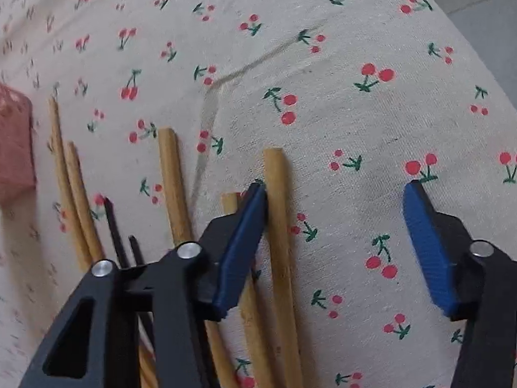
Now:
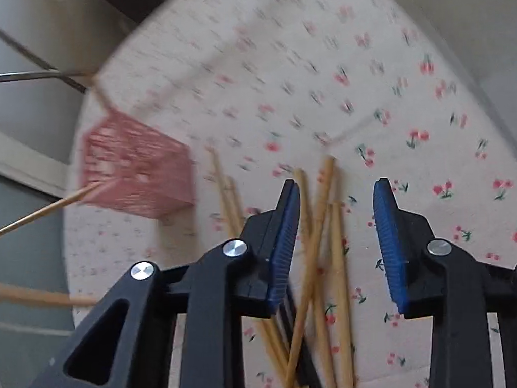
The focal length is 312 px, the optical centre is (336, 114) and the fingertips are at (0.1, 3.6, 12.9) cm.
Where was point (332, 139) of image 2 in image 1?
[225, 77]
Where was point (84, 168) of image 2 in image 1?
out of view
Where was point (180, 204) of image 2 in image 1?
[21, 188]
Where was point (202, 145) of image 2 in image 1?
[46, 97]
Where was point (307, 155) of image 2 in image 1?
[182, 105]
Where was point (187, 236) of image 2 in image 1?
[33, 237]
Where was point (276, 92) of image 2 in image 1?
[148, 8]
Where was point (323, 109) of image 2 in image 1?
[213, 30]
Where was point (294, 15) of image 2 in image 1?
out of view
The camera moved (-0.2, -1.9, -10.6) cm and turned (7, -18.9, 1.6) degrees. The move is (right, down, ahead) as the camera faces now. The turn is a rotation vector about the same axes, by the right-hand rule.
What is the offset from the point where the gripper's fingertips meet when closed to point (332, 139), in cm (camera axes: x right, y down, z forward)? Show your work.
In image 1: (225, 77)
Lens distortion: small
Corrected for the turn = (225, 77) rotated by (-7, 18.9, -1.6) degrees = (332, 118)
Shift in y = 118 - 139 = -21 px
Pixels from centre = 118 - 114 = 4 px
Depth = (focal length * move down - pixels from centre * move ahead) / shift = (312 * (-1.9) - 4 * (-10.6)) / (-21) = (-592.8 - (-42.4)) / (-21) = -550.4 / (-21) = 26.2 cm
Right of the camera = (x - centre x) * depth / focal length = (332 - 336) * 26.2 / 312 = -0.3 cm
Down from the camera = (y - centre y) * depth / focal length = (139 - 114) * 26.2 / 312 = 2.1 cm
Offset = (right, down, depth) - fingertips = (-0.3, 2.1, 26.2) - (0.1, 3.6, 12.9) = (-0.4, -1.5, 13.3) cm
Between the fingers? no
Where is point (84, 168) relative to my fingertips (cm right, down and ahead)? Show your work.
In image 1: out of view, so can't triangulate
Estimated depth ~ 22.4 cm
Right of the camera ~ -24.3 cm
Down from the camera ~ 5.3 cm
Offset = (right, down, depth) - fingertips = (-24.3, 5.3, 22.4) - (0.1, 3.6, 12.9) = (-24.4, 1.7, 9.5) cm
Between the fingers? no
